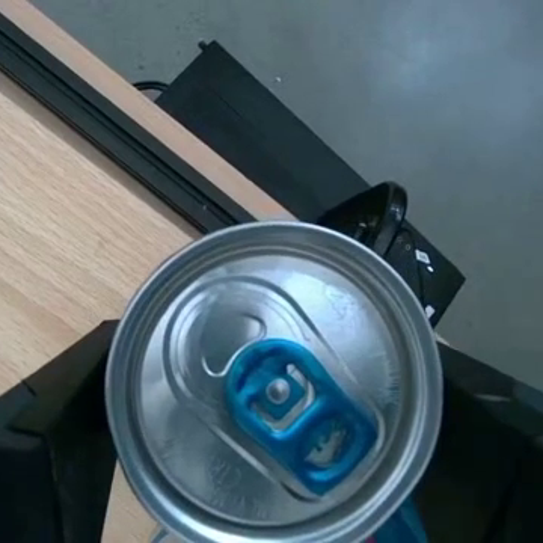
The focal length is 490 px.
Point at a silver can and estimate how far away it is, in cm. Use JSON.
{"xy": [273, 383], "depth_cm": 7.8}
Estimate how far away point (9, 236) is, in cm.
19.9
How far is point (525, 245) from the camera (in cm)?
115.3
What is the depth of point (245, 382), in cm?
7.9
